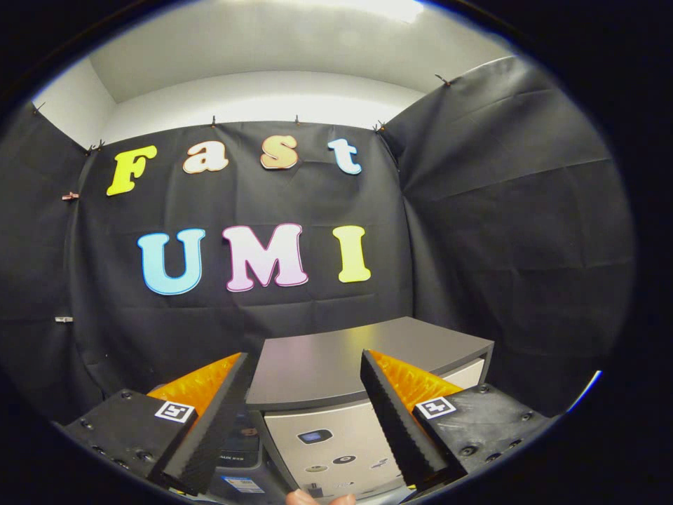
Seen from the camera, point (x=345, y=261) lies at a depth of 108.4 centimeters.
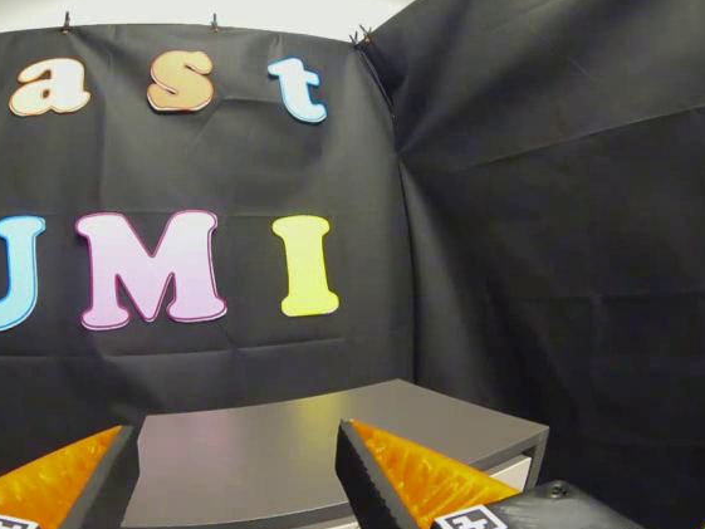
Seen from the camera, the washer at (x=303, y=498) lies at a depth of 26.8 centimeters.
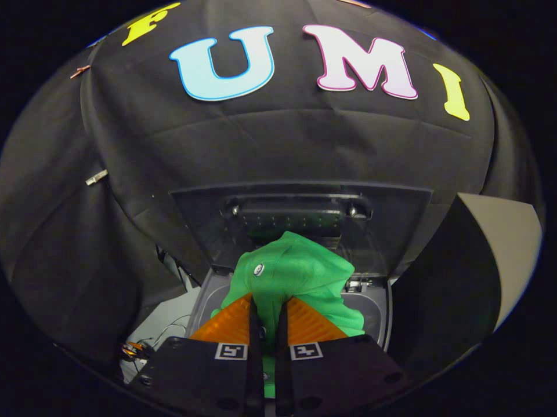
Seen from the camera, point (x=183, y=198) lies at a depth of 26.4 centimeters.
